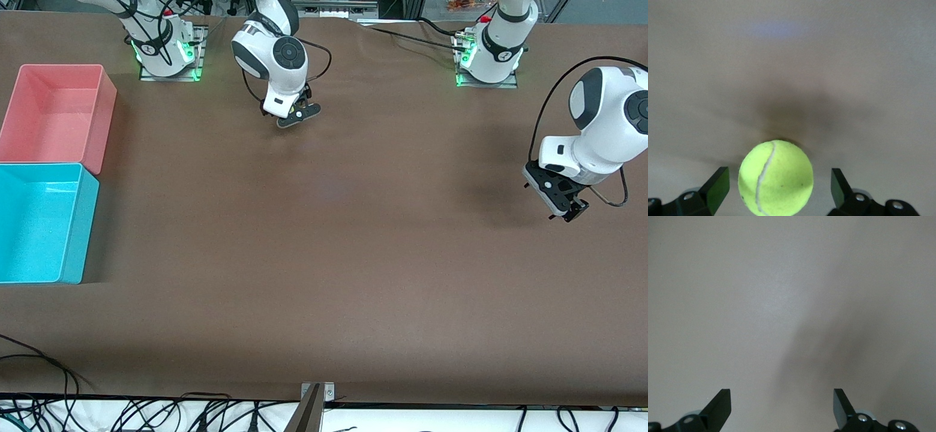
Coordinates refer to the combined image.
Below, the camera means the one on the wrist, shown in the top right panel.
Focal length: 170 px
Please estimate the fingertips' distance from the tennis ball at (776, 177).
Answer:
0.8 in
